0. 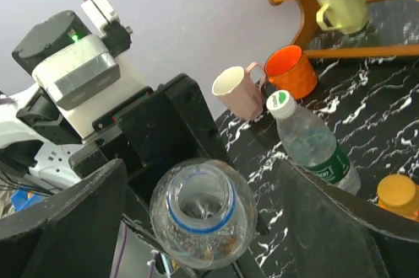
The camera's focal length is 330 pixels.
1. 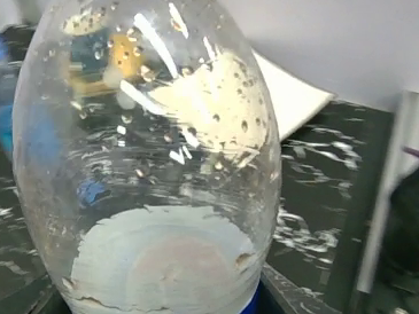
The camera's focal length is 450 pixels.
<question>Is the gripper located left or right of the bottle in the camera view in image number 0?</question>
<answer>left</answer>
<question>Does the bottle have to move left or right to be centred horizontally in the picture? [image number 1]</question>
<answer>right</answer>
